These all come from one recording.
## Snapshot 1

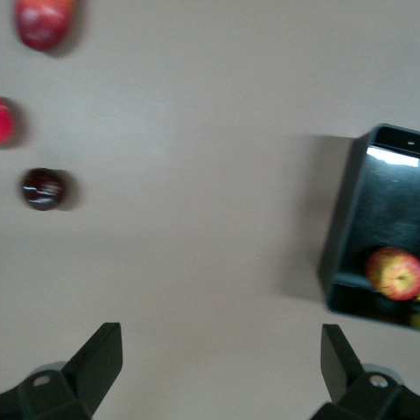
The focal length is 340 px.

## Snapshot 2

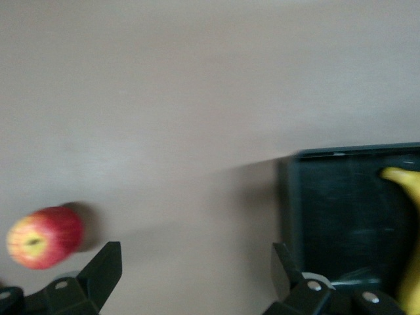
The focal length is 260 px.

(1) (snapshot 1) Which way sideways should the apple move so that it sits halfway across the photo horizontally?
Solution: Left.
